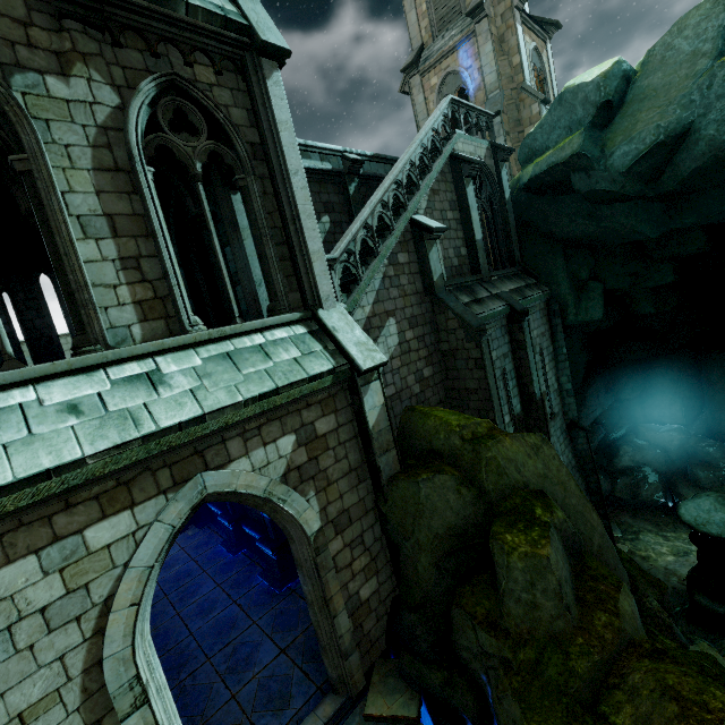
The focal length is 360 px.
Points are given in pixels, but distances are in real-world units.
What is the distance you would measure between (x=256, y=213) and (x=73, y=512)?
5.64 metres

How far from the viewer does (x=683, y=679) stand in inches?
165

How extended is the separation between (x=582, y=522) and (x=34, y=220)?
1234 centimetres

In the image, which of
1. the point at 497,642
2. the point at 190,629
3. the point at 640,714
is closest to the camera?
the point at 640,714

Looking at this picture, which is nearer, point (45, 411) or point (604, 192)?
point (45, 411)

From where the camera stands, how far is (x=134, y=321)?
5.65m

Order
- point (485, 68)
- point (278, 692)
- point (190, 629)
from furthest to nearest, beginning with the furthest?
1. point (485, 68)
2. point (190, 629)
3. point (278, 692)

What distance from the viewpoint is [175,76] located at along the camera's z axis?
20.3 ft

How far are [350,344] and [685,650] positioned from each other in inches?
280

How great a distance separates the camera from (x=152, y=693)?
485cm

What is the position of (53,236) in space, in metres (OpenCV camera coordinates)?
(-4.32, -1.77, 5.07)

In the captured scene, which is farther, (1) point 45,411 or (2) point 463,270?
(2) point 463,270

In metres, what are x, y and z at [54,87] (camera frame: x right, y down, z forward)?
(-4.38, -3.92, 5.17)

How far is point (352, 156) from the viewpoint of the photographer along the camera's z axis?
41.0 feet

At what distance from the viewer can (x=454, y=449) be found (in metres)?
7.54

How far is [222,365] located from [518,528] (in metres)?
5.67

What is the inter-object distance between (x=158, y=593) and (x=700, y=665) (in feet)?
43.8

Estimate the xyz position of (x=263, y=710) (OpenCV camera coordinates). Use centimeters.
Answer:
(-195, 687, 715)

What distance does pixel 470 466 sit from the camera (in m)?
7.28

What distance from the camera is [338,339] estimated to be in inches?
287

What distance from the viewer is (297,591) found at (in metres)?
10.2

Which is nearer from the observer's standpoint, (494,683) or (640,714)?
(640,714)

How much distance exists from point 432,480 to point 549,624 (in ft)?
9.03
